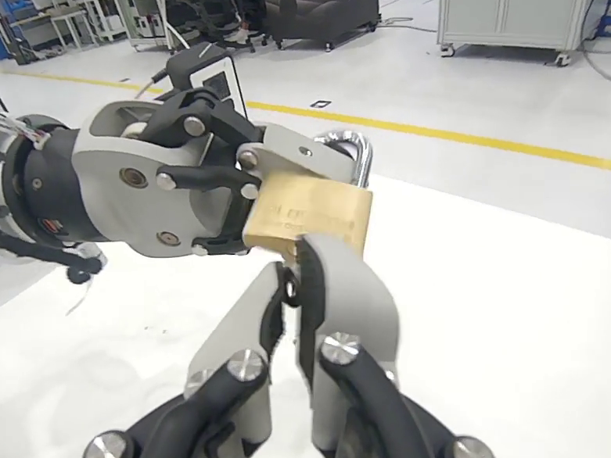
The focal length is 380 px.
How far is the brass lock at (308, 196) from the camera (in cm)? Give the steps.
True size ≈ 4.6 cm
Edge pixels: (257, 197), (372, 195)
Apparent size = √((372 - 257)² + (197 - 195)²) = 115 px
Depth = focal length · true size / apparent size = 380 · 4.6 / 115 = 15.2 cm
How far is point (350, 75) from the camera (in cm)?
288.1
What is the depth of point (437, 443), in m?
0.07
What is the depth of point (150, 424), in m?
0.08
